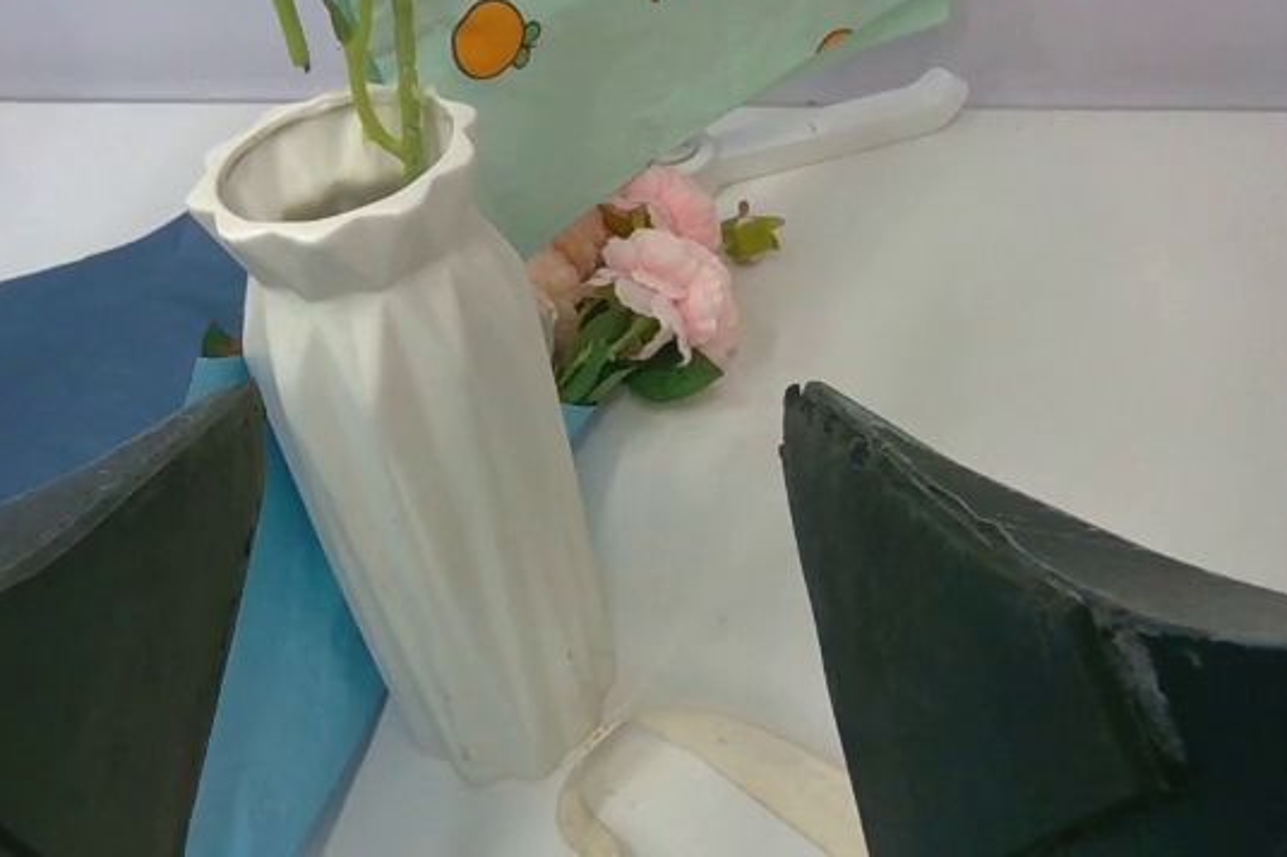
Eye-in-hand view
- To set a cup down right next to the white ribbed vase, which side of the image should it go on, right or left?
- Left.
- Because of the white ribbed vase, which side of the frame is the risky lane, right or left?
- Left.
